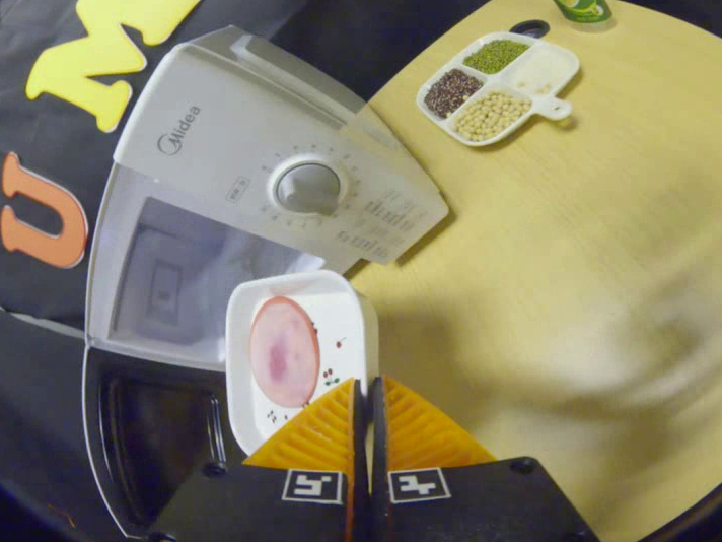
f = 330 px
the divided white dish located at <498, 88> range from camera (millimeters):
242
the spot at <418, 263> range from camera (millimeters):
281
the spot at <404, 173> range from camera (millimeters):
217
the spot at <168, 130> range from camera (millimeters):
134
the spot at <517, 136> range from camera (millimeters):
232
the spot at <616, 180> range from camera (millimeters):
165
